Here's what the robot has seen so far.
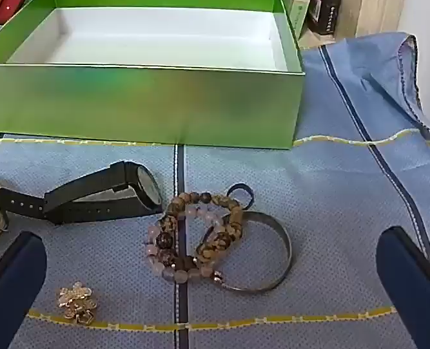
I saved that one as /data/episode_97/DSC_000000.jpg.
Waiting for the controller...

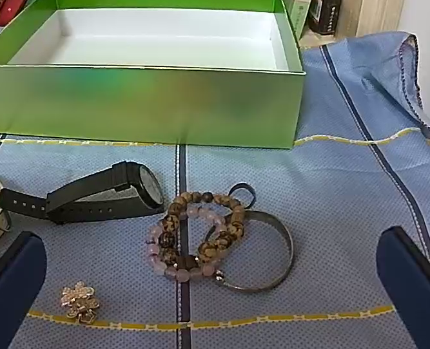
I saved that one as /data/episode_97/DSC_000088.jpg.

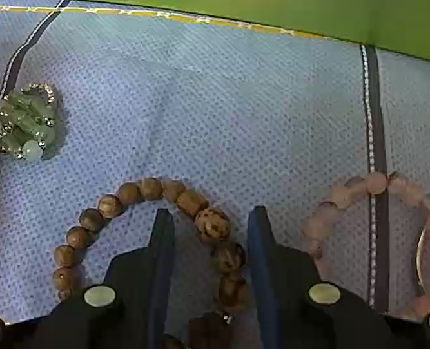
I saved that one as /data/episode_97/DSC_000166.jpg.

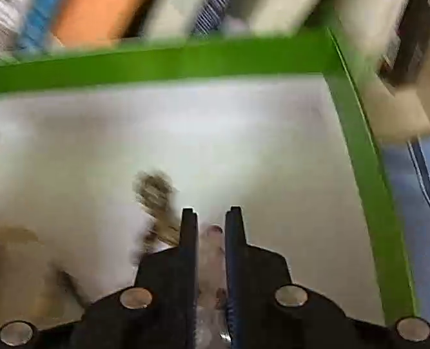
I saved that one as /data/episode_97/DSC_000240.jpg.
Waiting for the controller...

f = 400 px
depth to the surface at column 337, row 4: 22.8 cm
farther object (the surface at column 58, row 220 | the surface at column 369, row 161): the surface at column 58, row 220
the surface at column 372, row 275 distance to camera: 19.4 cm
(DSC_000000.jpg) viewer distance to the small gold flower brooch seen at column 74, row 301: 21.2 cm
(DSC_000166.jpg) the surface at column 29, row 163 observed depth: 14.8 cm
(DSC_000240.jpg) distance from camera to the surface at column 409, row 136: 25.4 cm
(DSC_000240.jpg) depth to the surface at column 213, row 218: 23.9 cm
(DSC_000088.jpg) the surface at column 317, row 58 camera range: 42.3 cm
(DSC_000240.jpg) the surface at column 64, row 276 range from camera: 21.8 cm
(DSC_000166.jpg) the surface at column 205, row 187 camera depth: 14.2 cm
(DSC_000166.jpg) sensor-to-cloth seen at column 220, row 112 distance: 15.8 cm
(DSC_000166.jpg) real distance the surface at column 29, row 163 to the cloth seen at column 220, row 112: 8.0 cm
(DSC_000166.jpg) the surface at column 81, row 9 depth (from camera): 19.3 cm
